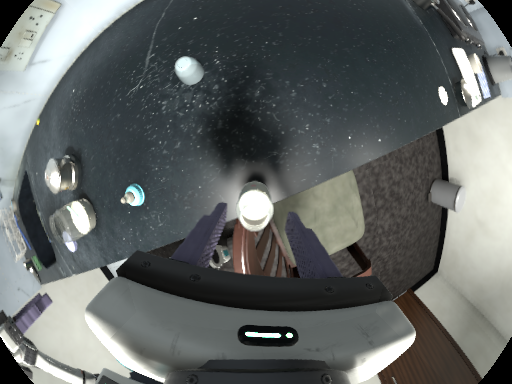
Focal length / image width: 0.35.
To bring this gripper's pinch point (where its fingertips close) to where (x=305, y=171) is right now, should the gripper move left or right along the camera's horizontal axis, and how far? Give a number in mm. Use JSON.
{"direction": "right", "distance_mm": 83}

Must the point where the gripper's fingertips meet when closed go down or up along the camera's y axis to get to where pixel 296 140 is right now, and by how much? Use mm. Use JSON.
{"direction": "up", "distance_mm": 114}

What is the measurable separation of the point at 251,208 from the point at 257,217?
0.053 ft

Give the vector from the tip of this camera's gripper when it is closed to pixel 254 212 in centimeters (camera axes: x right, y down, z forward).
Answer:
(-0.3, 0.0, 4.6)

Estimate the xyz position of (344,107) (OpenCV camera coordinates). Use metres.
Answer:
(0.157, -0.150, 0.263)

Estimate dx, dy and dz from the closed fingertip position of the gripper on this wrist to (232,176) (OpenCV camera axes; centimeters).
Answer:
(-4.0, -5.5, 8.7)

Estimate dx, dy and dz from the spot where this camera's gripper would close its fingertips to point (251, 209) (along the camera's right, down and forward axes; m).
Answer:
(-0.007, -0.004, 0.045)

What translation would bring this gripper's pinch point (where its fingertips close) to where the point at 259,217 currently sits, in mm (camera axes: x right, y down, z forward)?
(4, 8, 48)

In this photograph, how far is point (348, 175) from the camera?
64.6 cm

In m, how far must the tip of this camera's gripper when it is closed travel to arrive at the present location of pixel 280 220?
0.484

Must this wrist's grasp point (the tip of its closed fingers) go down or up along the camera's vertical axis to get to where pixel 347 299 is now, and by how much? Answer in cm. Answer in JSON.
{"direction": "down", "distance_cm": 1.7}

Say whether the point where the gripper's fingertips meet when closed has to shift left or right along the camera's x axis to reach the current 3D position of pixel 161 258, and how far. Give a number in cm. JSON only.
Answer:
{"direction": "left", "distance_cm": 4.5}

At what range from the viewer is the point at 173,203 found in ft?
0.998

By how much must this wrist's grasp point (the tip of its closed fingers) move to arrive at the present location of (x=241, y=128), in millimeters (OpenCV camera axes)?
(-24, -132, 68)

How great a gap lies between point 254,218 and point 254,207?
17mm

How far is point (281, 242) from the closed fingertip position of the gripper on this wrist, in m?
0.603

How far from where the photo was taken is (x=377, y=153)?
0.281 m

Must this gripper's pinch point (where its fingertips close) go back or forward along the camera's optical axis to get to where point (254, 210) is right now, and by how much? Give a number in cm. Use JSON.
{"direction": "forward", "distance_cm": 4.5}

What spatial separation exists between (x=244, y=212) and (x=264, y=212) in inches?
1.13

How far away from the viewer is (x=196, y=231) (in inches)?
4.88
